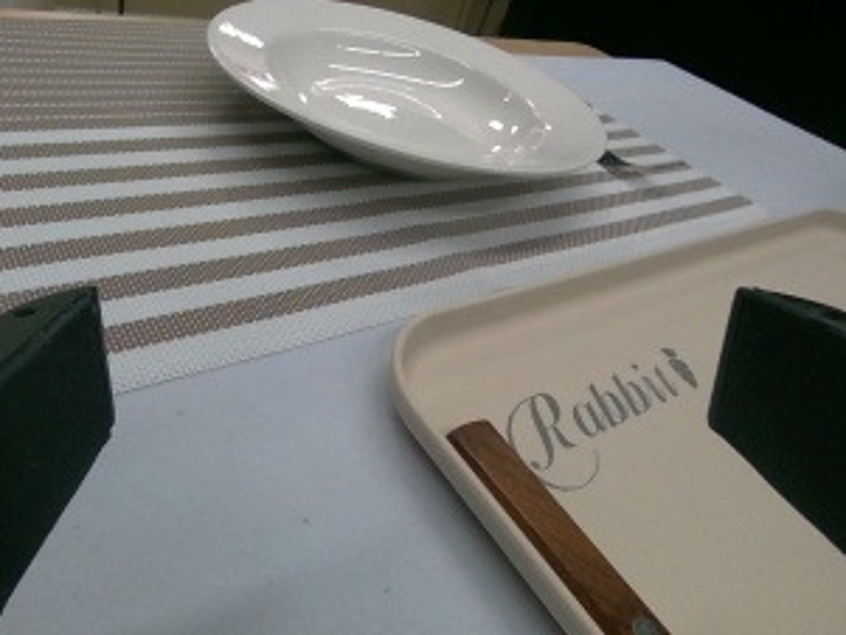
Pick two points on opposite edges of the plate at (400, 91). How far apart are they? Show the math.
Actual size ≈ 20.0 cm
Edge pixels: (210, 34), (599, 154)
Size in pixels = √((599 - 210)² + (154 - 34)²) = 407 px
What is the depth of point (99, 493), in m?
0.143
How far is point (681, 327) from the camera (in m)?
0.252
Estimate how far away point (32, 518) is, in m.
0.071
